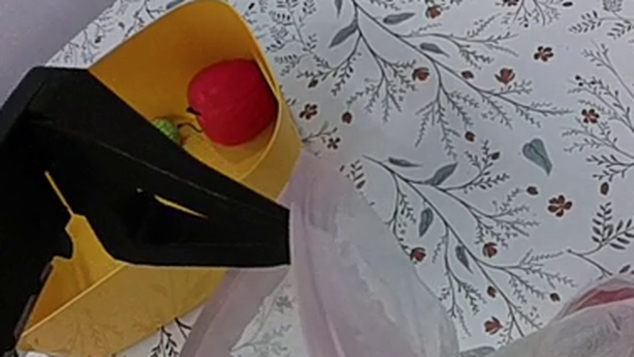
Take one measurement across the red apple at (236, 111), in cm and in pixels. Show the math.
Actual size ~ 7.1 cm
Edge pixels: (212, 66), (251, 139)
Size in pixels = sqrt((251 - 212)**2 + (139 - 66)**2) = 83 px
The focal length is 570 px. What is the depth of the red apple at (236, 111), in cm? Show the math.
Depth = focal length * actual size / size in pixels = 570 * 7.1 / 83 = 48.8 cm
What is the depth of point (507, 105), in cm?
45.8
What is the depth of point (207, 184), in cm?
13.0
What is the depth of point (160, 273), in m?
0.37
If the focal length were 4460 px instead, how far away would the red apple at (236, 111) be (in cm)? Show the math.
Depth = focal length * actual size / size in pixels = 4460 * 7.1 / 83 = 381.5 cm
